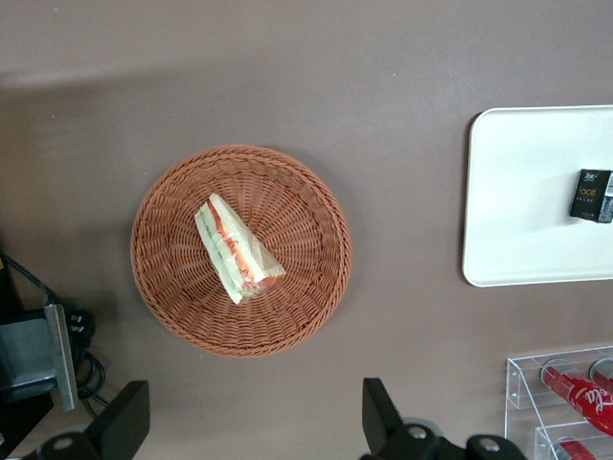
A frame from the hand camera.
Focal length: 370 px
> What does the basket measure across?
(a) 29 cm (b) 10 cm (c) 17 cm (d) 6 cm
a
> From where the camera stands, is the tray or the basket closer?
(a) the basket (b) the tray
a
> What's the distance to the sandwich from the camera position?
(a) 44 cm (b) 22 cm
a
